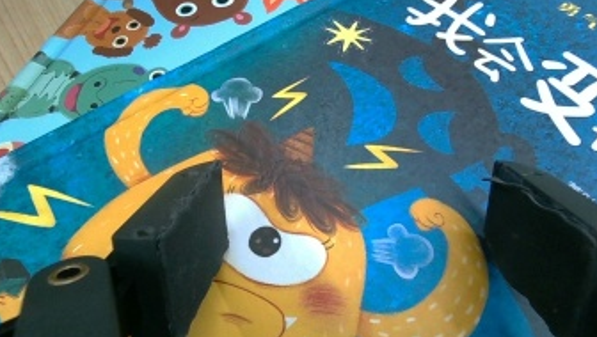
the blue book at pixel (x=446, y=101)–point (x=6, y=293) distance:
136 millimeters
lens-to-point (x=331, y=164) distance:
115 millimeters
measured distance point (x=100, y=181) to point (x=235, y=48):
65 millimeters
the blue book at pixel (x=446, y=101) distance to camera:
124 millimeters
which farther point (x=100, y=181) or point (x=398, y=23):
point (x=398, y=23)
farther target (point (x=402, y=172), point (x=235, y=48)):
point (x=235, y=48)
